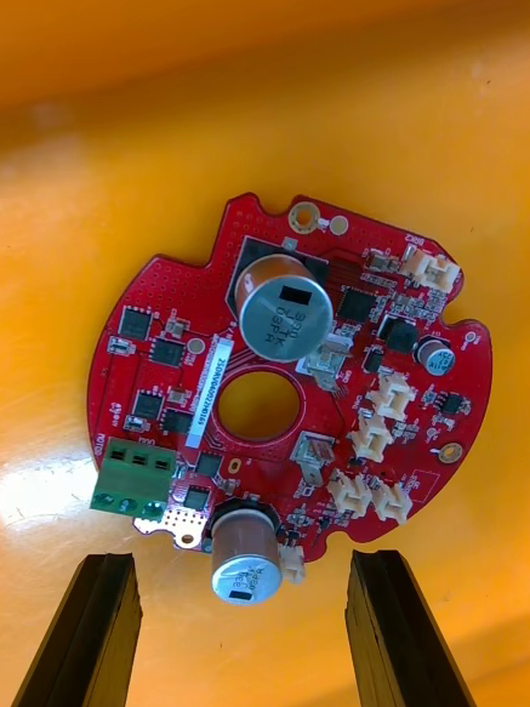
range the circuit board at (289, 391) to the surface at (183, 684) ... 12.5 cm
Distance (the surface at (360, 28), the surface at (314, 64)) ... 1.0 cm
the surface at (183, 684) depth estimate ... 16.6 cm
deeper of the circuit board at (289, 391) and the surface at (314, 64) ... the circuit board at (289, 391)
